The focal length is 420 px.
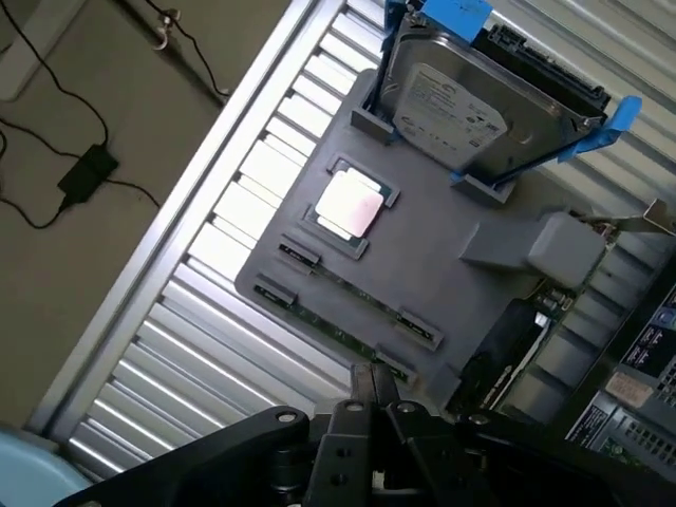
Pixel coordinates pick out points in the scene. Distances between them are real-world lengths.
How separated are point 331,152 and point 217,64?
1.06 m

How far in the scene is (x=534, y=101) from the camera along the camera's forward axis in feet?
0.60

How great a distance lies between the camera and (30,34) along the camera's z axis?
3.881 ft

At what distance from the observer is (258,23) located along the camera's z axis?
1197mm

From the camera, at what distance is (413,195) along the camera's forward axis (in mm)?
327

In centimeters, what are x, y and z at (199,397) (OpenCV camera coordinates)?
(-11.5, 11.6, 34.6)

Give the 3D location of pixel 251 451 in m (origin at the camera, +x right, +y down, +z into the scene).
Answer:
(-0.019, 0.043, 0.092)

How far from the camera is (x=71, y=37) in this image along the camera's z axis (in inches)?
47.22

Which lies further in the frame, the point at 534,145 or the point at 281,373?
the point at 281,373

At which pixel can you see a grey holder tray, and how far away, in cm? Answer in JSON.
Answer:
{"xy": [423, 265], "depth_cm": 32.9}

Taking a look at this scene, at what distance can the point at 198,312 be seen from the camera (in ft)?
1.13

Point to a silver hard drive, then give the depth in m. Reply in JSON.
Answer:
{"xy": [475, 95], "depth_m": 0.203}

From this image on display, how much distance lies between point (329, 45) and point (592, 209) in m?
0.25

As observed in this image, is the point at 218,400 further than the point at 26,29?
No

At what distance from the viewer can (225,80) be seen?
120.1cm

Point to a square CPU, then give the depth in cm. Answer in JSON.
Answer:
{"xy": [349, 204], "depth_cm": 31.5}

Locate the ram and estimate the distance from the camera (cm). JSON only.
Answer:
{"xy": [340, 334], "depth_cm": 33.2}

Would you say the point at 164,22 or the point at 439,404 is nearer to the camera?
the point at 439,404

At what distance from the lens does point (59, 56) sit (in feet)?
3.94

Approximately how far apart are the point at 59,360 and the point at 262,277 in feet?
4.06

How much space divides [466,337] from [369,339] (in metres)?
0.08
